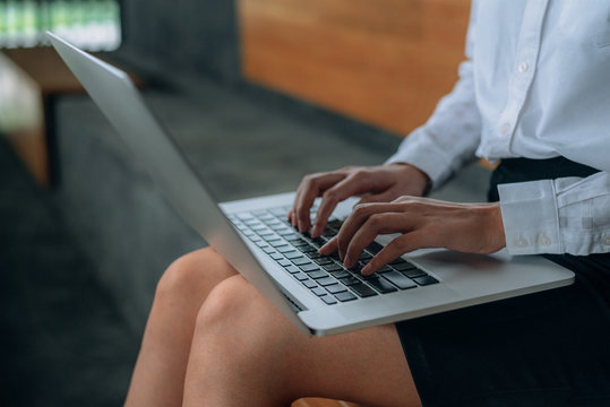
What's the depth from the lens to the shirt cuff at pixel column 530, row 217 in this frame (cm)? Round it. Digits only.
101

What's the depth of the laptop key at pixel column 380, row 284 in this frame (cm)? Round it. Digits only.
96

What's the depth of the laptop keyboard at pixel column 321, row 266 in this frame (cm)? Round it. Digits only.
101

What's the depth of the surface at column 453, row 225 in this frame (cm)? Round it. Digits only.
98

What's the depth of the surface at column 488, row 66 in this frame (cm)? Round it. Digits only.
116

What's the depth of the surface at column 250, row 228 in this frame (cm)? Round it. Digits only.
112

